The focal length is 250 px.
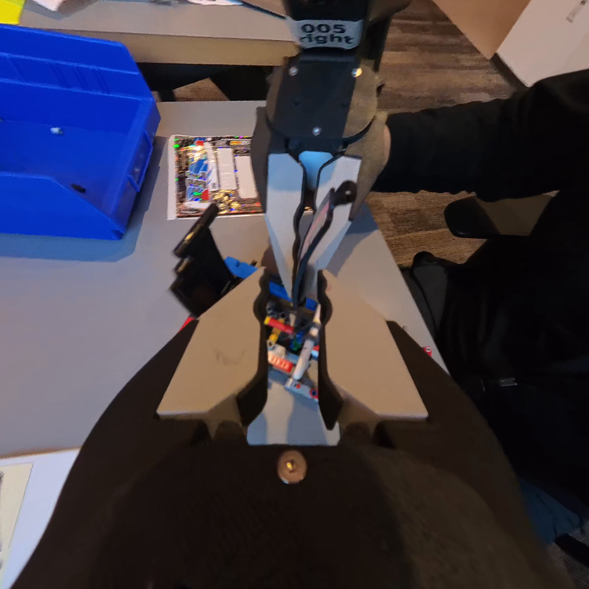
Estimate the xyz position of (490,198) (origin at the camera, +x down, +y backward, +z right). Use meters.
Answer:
(-0.135, -0.350, 0.277)

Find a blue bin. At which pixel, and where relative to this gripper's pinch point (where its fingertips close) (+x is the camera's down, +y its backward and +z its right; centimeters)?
(63, 143), offset (-19.1, -18.5, -31.4)

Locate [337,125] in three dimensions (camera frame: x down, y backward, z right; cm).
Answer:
(-11.0, -16.1, 2.8)

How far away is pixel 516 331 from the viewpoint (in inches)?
11.49

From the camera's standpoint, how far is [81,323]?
0.250m

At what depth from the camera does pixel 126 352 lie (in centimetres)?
24.5

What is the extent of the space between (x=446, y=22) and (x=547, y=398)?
148.34 inches

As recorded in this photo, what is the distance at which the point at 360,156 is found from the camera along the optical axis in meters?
0.164

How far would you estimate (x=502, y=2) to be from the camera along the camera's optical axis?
7.579 feet

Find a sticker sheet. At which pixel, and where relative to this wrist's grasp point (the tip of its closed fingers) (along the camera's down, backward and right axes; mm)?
(213, 175), offset (-156, -201, -115)

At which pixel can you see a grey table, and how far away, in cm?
(79, 334), 24.5 cm

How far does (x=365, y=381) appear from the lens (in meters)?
0.072

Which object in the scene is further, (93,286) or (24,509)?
(93,286)

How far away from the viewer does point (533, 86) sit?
0.278 m

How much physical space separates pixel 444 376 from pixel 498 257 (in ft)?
1.358

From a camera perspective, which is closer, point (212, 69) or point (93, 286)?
point (93, 286)

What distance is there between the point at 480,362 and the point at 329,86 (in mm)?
342

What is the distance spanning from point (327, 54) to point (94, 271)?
0.298m

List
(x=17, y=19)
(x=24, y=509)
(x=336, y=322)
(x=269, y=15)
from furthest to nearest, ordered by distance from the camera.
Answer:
(x=269, y=15), (x=17, y=19), (x=24, y=509), (x=336, y=322)

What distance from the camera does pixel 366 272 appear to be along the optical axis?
321 millimetres
